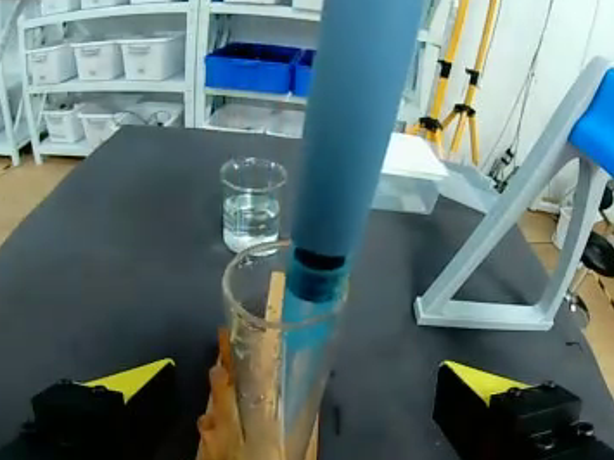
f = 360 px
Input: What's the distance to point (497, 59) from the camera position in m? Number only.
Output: 1.93
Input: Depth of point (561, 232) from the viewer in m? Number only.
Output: 1.86
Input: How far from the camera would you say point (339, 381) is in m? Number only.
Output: 0.27
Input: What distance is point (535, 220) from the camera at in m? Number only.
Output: 2.15
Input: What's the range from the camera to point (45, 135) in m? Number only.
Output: 2.02
